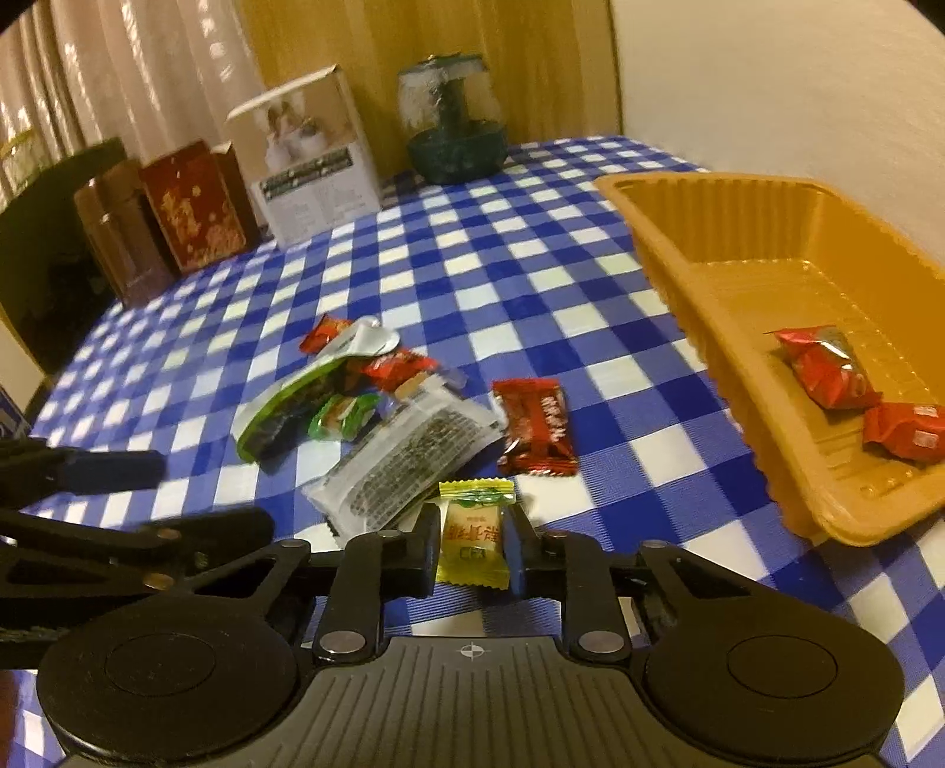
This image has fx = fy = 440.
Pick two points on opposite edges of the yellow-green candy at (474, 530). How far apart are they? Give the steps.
Actual size ~ 3.7 cm
Edge pixels: (471, 586), (478, 479)
Apparent size = sqrt((478 - 471)**2 + (586 - 479)**2) = 107 px
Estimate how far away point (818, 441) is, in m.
0.163
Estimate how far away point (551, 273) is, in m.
0.302
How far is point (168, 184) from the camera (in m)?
0.386
